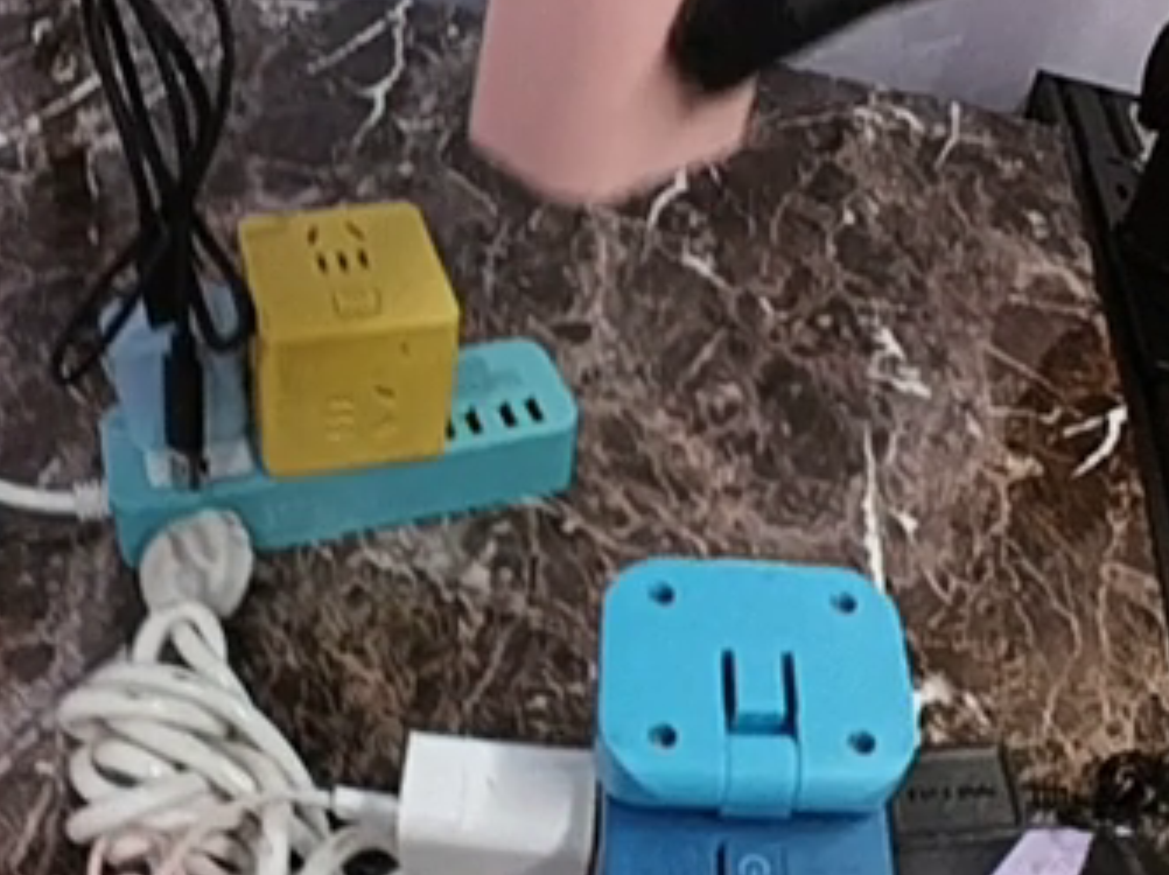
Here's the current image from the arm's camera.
Q1. If this image were projected onto a thin screen and watched from behind the screen, would the pink plug appear to the left or right of the yellow cube at 355,358?
A1. Left

Q2. If paper is unrolled rightward across the image from beyond both, which of the yellow cube at 355,358 or the pink plug vanishes under it first?
A2. The yellow cube

